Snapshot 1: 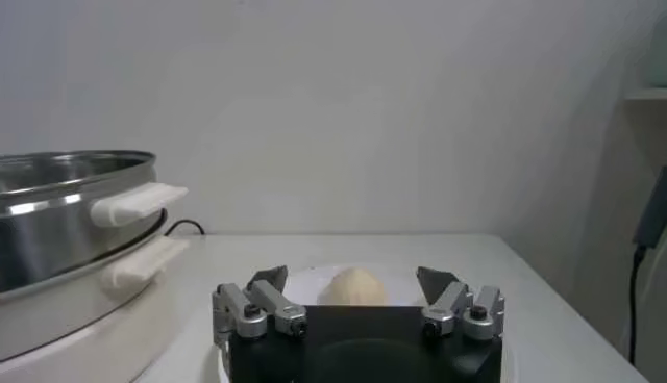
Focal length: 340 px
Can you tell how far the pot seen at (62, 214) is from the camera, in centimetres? About 26.1 centimetres
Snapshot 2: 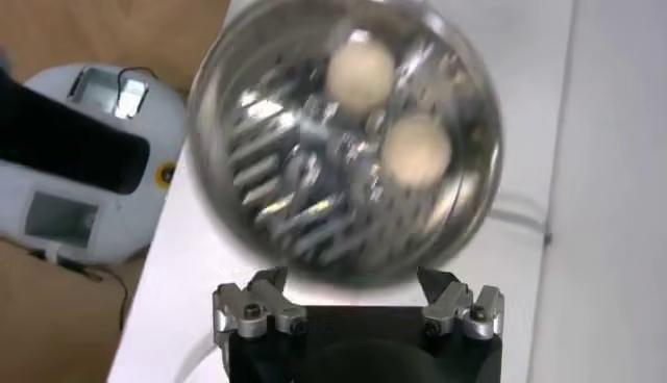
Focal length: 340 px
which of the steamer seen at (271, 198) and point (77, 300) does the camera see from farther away Point (77, 300)
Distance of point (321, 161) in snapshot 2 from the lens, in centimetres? About 37.3 centimetres
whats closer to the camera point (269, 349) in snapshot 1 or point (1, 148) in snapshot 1 Point (269, 349) in snapshot 1
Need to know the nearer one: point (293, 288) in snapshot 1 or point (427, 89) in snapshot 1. Point (293, 288) in snapshot 1
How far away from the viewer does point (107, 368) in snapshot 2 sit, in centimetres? About 110.4 centimetres
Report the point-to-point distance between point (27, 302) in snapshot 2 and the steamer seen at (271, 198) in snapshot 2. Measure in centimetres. About 124.2 centimetres
